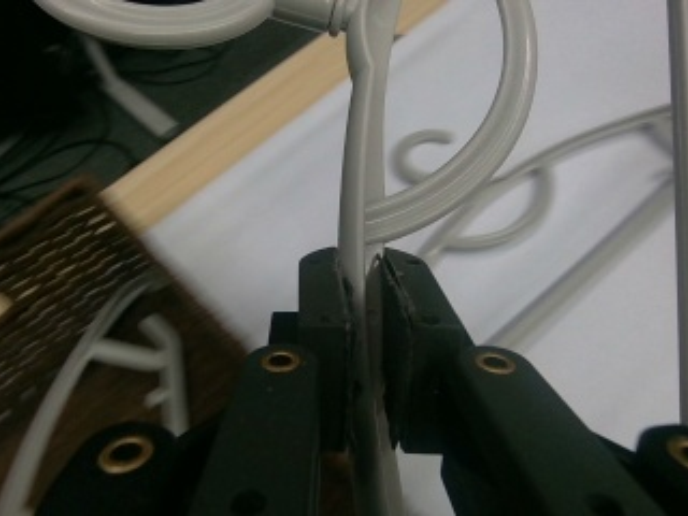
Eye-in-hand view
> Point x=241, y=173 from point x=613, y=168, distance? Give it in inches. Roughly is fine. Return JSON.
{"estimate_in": 12}
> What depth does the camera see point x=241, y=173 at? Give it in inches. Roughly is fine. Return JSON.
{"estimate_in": 17}
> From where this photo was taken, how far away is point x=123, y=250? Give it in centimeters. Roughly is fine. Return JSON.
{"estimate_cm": 32}
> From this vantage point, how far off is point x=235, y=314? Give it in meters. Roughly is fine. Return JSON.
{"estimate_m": 0.35}
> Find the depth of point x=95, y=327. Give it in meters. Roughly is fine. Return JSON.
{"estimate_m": 0.32}
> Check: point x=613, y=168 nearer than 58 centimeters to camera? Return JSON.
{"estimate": true}
